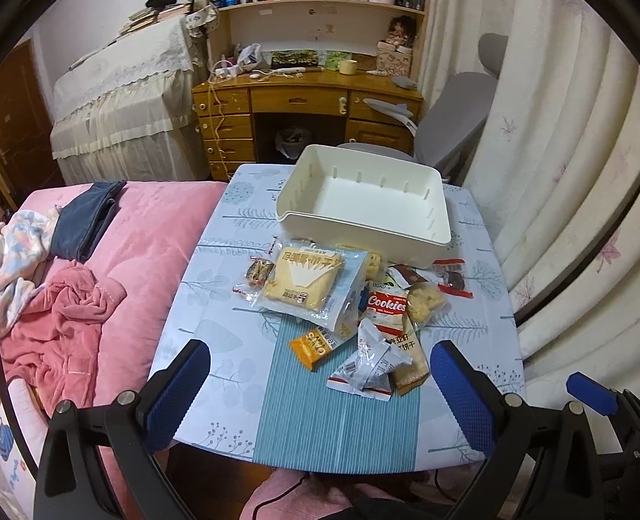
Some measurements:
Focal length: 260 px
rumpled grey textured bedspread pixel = not in frame
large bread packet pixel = (303, 283)
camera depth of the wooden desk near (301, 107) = 1.146 m
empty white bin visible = yes
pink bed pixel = (146, 263)
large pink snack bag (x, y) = not in view
